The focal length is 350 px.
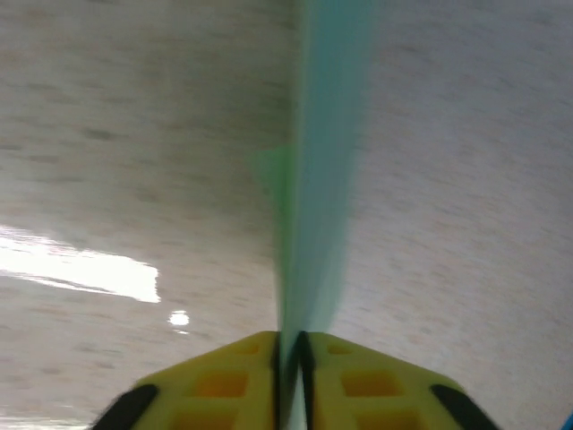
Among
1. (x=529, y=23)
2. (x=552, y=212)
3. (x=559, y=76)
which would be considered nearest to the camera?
(x=529, y=23)

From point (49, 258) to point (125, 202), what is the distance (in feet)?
0.097

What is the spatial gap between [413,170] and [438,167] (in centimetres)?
1.6

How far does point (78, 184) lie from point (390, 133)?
0.396 feet

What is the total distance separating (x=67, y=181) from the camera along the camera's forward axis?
106mm

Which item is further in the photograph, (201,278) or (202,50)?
(201,278)

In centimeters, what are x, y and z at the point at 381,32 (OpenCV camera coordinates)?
(3.6, -7.1, 13.2)

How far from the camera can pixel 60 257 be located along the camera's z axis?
0.369ft

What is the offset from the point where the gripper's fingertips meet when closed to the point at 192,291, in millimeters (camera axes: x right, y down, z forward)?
(-39, -6, 45)

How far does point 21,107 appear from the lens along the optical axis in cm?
9.5

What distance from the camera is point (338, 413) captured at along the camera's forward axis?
5.4 cm

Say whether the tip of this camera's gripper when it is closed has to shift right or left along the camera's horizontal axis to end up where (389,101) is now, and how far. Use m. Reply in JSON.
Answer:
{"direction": "right", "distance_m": 0.041}

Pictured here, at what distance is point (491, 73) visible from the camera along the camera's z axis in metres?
0.164

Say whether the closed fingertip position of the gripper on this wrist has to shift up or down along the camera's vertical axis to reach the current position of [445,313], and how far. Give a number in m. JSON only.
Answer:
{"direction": "down", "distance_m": 0.025}

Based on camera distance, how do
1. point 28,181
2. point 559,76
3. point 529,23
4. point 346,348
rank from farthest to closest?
point 559,76, point 529,23, point 28,181, point 346,348

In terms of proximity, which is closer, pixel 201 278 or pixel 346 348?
pixel 346 348

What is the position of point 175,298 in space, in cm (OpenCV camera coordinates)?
(-4.3, 3.1, 13.5)

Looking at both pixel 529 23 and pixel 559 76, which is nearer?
pixel 529 23

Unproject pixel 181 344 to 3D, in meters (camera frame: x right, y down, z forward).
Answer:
(-0.044, 0.052, 0.144)

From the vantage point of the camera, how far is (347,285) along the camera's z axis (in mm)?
173

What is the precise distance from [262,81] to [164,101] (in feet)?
0.110

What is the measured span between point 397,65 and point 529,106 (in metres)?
0.095

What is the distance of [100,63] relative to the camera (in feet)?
0.324

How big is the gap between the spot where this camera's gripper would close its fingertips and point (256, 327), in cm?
6.8

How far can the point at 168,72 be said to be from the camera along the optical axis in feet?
0.351

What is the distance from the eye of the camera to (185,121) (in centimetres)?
11.4

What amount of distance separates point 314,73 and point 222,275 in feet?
0.284
